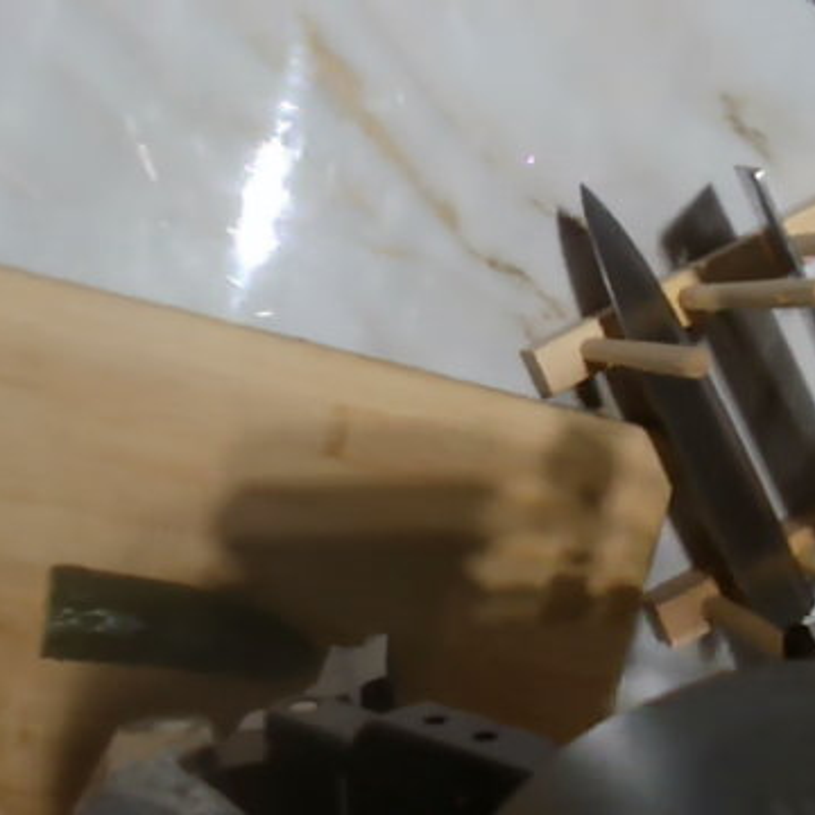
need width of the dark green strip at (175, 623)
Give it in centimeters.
2.9 centimeters
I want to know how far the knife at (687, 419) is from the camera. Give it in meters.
0.376 meters
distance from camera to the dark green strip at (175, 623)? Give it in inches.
13.8 inches
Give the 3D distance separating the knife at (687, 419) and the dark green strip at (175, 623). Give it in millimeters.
196 millimeters
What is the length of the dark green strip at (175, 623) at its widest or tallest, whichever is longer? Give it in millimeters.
91 millimeters
